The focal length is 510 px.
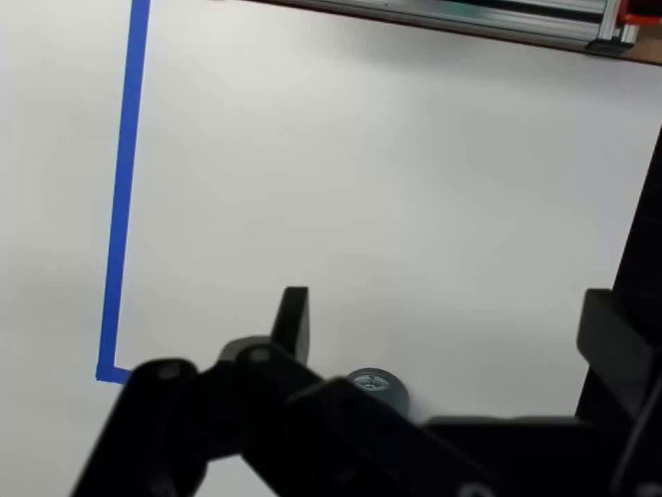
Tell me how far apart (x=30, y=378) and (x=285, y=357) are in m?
0.784

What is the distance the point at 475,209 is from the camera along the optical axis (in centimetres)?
58.8

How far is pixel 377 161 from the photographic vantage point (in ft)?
1.966

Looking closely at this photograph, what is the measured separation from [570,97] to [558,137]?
0.144 ft

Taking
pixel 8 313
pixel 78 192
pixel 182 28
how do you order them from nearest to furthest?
1. pixel 182 28
2. pixel 78 192
3. pixel 8 313

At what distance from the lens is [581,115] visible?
549mm

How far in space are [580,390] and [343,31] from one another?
0.511 metres

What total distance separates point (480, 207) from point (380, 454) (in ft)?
1.772

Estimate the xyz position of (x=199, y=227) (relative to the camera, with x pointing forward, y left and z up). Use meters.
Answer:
(0.657, 0.168, 0.027)

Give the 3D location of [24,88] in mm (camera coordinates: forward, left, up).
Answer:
(668, 394, 206)

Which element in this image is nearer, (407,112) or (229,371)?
(229,371)

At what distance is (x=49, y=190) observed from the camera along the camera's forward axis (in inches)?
27.11

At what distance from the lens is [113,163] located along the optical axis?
2.177 ft

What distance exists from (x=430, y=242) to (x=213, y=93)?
0.320 meters

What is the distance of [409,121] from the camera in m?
0.584

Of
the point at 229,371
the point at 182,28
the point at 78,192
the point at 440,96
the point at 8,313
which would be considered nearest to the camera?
the point at 229,371

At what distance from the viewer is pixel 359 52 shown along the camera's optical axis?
0.581 meters

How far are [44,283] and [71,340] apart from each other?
0.088 meters

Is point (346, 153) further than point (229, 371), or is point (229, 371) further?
point (346, 153)

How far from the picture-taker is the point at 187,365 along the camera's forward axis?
4.42 inches

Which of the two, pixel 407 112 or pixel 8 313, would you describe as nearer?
pixel 407 112

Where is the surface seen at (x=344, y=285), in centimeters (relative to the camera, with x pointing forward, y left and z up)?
(63.5, -1.7, -4.6)

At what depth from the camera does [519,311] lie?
1.970 feet
